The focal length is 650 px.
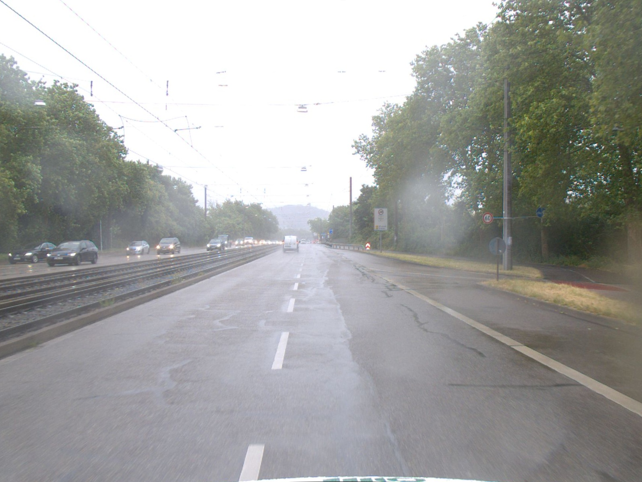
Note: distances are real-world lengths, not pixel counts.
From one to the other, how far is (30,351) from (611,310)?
10301 millimetres

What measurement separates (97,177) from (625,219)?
2178 inches

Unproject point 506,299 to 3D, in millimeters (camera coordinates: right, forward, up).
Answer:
(4838, 16739, -1439)

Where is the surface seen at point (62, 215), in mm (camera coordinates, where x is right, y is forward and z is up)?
(-27358, 69590, 2520)

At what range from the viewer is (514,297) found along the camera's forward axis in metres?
17.3

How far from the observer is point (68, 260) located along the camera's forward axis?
39.5m

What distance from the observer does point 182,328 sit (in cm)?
1086

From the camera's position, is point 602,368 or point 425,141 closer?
point 602,368

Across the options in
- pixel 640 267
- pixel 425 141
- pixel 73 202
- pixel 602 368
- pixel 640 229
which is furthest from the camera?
pixel 73 202

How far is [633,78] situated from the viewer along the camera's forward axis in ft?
56.6

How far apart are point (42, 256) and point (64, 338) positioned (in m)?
40.7

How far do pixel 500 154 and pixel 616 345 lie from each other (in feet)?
118

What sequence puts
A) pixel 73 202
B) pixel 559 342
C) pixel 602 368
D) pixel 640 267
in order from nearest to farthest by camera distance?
1. pixel 602 368
2. pixel 559 342
3. pixel 640 267
4. pixel 73 202

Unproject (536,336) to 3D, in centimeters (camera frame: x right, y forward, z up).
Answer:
(341, 1016, -144)

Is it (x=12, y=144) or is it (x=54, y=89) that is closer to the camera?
(x=12, y=144)

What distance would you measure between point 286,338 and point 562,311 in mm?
6928

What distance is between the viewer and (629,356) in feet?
28.1

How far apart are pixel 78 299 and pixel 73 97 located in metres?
58.4

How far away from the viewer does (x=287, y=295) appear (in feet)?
57.4

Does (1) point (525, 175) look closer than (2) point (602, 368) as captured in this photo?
No

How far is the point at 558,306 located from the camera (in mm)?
14650

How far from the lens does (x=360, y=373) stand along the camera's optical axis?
741 centimetres

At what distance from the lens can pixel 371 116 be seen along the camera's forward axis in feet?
255
